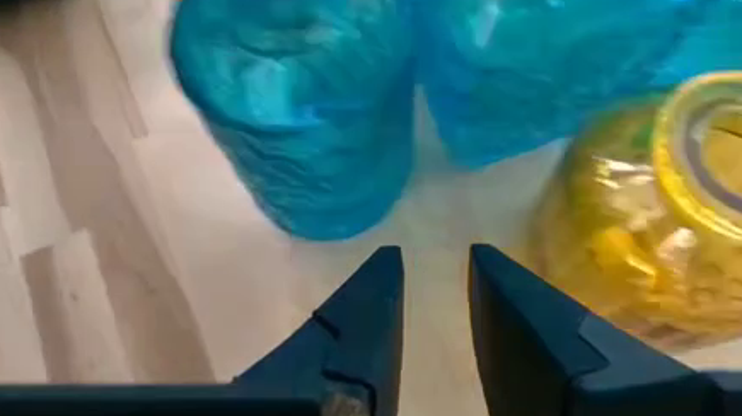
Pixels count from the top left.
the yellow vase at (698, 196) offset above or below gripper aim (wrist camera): up by 0.4 inches
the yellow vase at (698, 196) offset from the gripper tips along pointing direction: 0.5 inches
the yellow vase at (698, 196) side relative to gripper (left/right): right
